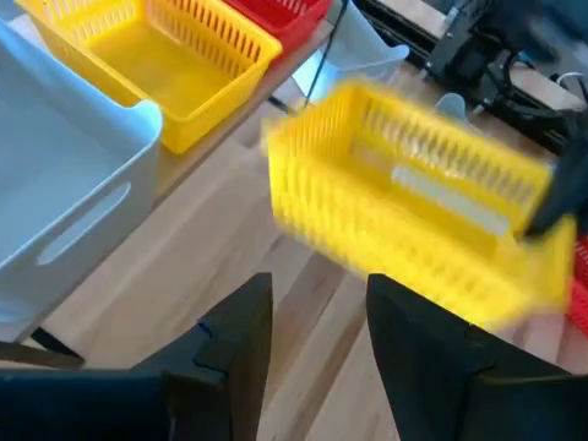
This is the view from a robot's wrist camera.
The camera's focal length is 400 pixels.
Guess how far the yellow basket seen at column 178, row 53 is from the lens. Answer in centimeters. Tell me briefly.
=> Looks like 37.5 cm.
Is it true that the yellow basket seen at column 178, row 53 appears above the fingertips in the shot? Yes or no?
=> Yes.
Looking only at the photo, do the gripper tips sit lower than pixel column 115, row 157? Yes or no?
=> Yes.
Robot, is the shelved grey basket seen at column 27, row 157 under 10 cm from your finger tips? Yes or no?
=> No
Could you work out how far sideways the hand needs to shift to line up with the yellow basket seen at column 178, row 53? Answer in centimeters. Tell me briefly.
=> 11.8 cm left, approximately.
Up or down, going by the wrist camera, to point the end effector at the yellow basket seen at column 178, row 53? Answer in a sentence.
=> Head up to aim at the yellow basket seen at column 178, row 53.
